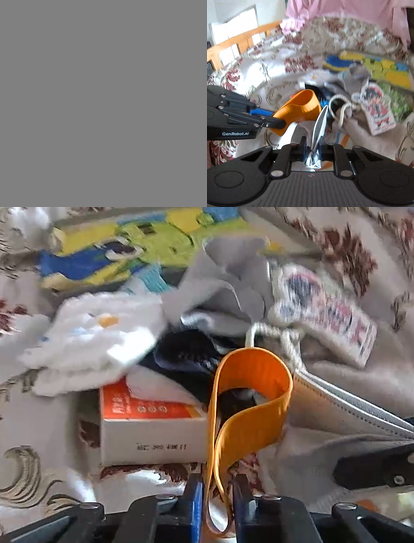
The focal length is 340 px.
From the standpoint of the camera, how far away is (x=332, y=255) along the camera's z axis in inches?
17.21

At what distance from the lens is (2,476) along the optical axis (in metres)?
0.196

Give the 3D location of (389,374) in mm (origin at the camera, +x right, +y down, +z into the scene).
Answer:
(146, -3, 248)

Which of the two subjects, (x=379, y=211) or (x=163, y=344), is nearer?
(x=163, y=344)

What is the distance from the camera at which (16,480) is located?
19.6 centimetres

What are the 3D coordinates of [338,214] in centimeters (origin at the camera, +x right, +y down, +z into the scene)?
(22.4, -28.2, 51.9)

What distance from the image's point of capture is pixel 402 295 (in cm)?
36.5

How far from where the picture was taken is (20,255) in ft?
1.459

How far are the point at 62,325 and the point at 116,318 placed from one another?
4.7 cm

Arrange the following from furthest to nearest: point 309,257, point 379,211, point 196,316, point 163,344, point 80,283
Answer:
point 379,211
point 309,257
point 80,283
point 196,316
point 163,344

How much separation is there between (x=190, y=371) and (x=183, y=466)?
0.069m

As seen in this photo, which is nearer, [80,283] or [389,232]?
[80,283]

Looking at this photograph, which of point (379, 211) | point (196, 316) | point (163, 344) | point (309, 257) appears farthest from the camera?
point (379, 211)

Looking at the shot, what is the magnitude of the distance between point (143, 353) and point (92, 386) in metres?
0.041

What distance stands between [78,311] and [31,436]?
104 millimetres

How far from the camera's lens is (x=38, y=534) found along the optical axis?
0.074 meters

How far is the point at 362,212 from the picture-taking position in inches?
19.04

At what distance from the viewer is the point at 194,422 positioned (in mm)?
217

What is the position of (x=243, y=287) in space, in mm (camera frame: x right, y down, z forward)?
(28, -69, 263)

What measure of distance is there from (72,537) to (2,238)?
21.22 inches

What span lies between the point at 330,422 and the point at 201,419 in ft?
0.281

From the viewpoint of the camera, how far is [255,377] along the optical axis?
0.586 feet

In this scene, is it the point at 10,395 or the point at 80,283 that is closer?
the point at 10,395
